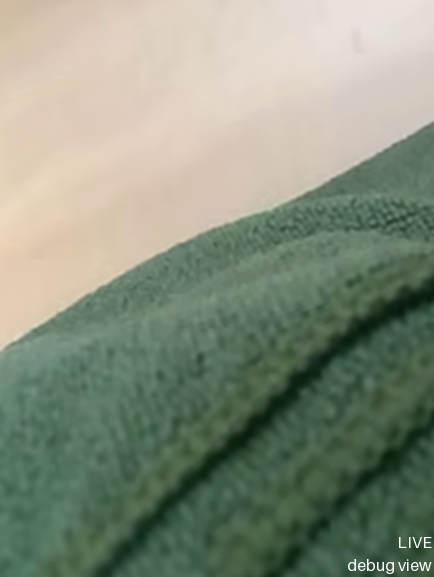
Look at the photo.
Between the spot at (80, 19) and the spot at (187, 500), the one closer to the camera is the spot at (187, 500).
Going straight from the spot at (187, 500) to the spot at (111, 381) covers 2 cm.
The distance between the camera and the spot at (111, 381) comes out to 10 cm.
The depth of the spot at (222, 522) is 8 cm.
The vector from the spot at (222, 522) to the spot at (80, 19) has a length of 25 cm.
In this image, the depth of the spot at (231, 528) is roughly 8 cm.
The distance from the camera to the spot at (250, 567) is 8 cm.
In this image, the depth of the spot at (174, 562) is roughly 8 cm.
